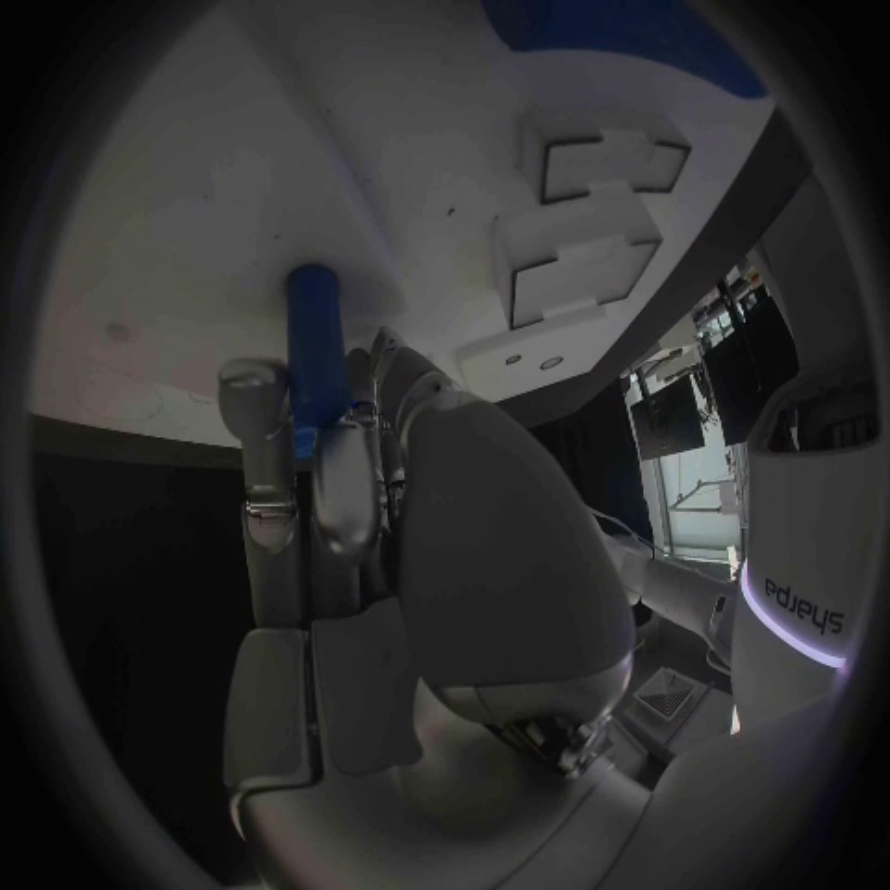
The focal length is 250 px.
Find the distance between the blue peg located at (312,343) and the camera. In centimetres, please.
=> 5.9 cm
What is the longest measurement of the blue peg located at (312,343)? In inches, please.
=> 1.6 in
